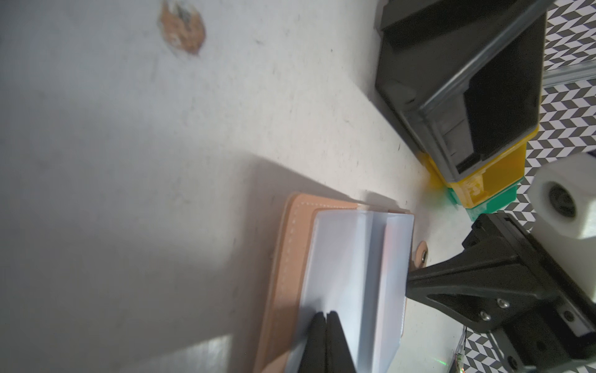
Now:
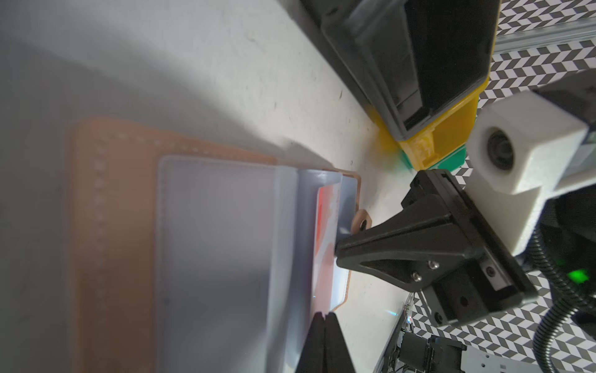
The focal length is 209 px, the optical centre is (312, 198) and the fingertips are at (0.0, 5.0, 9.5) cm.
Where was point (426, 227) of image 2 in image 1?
[493, 266]
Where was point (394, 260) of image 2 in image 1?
[461, 296]
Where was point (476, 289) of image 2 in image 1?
[553, 333]
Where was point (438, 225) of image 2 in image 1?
[505, 265]
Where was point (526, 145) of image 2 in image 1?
[585, 198]
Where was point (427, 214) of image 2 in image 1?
[493, 254]
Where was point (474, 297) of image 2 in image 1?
[553, 342]
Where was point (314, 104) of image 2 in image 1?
[381, 158]
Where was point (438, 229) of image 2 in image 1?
[506, 268]
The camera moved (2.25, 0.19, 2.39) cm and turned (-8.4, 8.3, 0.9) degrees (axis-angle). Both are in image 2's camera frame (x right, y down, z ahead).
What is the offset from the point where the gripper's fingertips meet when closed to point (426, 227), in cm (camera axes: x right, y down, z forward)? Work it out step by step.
In image 1: (493, 266)
Lens distortion: small, but non-square pixels can throw off triangulation
Estimated depth ≈ 14.0 cm
Right of the camera = (x - centre x) * depth / focal length = (426 - 312) * 14.0 / 209 = 7.6 cm
Down from the camera = (y - centre y) * depth / focal length = (227 - 198) * 14.0 / 209 = 1.9 cm
From the fingertips = (right, down, depth) - fingertips = (7.6, 1.9, 14.0) - (0.0, 5.0, 9.5) = (7.6, -3.1, 4.5) cm
Between the fingers? no
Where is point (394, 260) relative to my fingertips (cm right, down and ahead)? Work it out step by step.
In image 1: (461, 296)
Lens distortion: small, but non-square pixels can throw off triangulation
Estimated depth ≈ 15.8 cm
Right of the camera ≈ 6.1 cm
Down from the camera ≈ 4.4 cm
From the fingertips = (right, down, depth) - fingertips = (6.1, 4.4, 15.8) - (0.0, 5.0, 9.5) = (6.1, -0.6, 6.3) cm
Between the fingers? no
